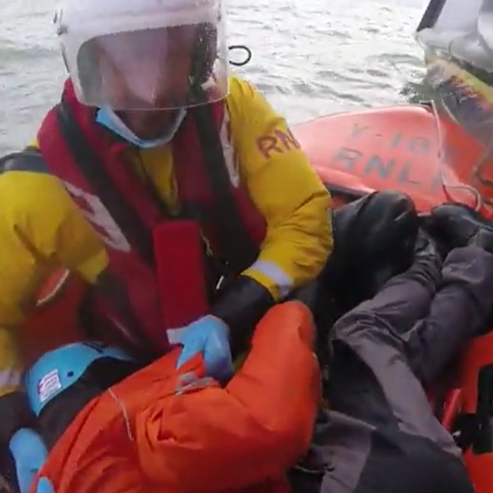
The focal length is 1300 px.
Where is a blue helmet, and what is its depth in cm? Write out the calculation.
Pixel: (64, 370)
Endpoints: (26, 391), (119, 349)
Span in pixels = sqrt((119 - 26)**2 + (391 - 349)**2) = 102 px
Real span ~ 15.3 cm
Distance = focal length * real span / span in pixels = 1300 * 15.3 / 102 = 195.0 cm
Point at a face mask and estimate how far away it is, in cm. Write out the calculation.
Pixel: (129, 134)
Endpoints: (94, 120), (175, 134)
Span in pixels = sqrt((175 - 94)**2 + (134 - 120)**2) = 82 px
Real span ~ 12.3 cm
Distance = focal length * real span / span in pixels = 1300 * 12.3 / 82 = 195.0 cm
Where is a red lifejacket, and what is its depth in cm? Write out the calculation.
Pixel: (150, 220)
Endpoints: (70, 82), (193, 318)
Span in pixels = sqrt((193 - 70)**2 + (318 - 82)**2) = 266 px
Real span ~ 41.4 cm
Distance = focal length * real span / span in pixels = 1300 * 41.4 / 266 = 202.3 cm
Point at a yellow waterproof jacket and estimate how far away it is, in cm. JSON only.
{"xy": [66, 239], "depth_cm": 196.2}
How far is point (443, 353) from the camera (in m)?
2.13
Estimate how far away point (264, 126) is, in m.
2.17
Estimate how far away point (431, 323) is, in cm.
213.9
